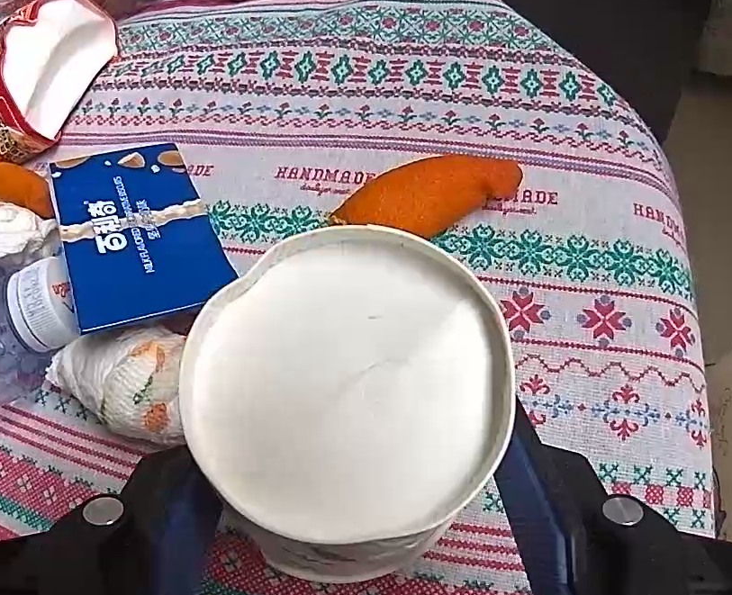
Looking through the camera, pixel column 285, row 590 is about 14.8 cm away.
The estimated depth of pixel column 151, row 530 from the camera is 7.7 cm.
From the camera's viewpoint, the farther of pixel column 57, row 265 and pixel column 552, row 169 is pixel column 552, row 169.
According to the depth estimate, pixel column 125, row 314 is 15.4 cm from the camera.
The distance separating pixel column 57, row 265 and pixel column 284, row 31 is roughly 17.1 cm.
